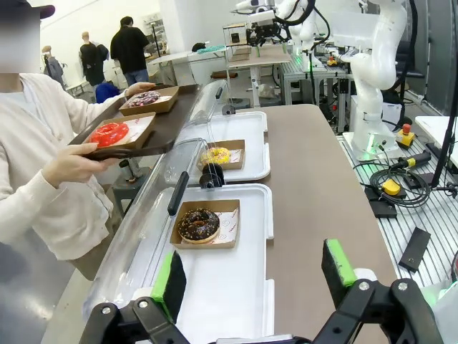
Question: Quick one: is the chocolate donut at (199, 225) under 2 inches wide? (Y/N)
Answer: N

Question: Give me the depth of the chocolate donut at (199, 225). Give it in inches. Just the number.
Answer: 21.9

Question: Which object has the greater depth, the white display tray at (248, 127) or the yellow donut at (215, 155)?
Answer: white display tray

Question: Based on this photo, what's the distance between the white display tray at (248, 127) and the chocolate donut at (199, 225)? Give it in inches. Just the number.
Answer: 19.9

